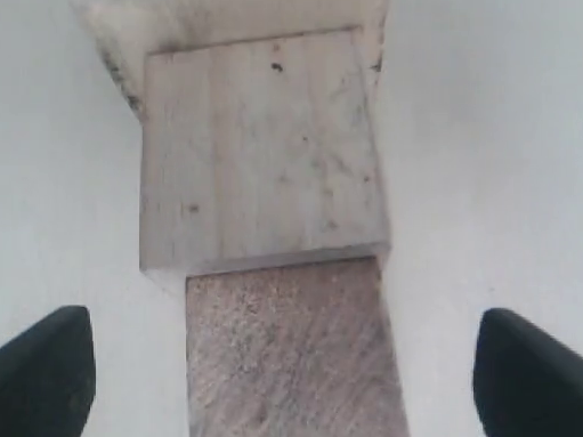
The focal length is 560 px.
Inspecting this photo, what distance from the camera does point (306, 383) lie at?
12.7 centimetres

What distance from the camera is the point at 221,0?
5.14 inches

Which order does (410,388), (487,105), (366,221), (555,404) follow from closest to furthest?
(555,404) → (366,221) → (410,388) → (487,105)

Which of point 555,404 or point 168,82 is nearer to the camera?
point 555,404

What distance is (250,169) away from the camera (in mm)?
134

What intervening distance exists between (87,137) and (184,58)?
8.8 centimetres

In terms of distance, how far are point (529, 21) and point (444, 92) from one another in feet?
0.145

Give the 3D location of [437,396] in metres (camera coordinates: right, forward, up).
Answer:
(0.044, 0.175, -0.054)

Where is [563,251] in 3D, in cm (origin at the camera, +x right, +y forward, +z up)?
(8.7, 18.4, -1.0)

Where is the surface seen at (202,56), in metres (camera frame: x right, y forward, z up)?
(-0.023, 0.143, 0.042)

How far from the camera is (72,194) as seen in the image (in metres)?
0.208

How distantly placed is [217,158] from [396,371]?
6.4 centimetres

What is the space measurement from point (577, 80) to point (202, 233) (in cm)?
15.2

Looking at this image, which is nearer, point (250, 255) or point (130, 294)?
point (250, 255)

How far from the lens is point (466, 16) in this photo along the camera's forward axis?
0.215 meters

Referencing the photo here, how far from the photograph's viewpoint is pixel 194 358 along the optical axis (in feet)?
0.431

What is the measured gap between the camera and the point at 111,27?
0.136m

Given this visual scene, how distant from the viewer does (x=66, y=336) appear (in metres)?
0.104

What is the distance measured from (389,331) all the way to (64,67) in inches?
6.83

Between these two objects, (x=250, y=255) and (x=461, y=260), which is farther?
(x=461, y=260)

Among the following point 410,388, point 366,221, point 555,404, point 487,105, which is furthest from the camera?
point 487,105

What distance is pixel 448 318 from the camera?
18.1 cm
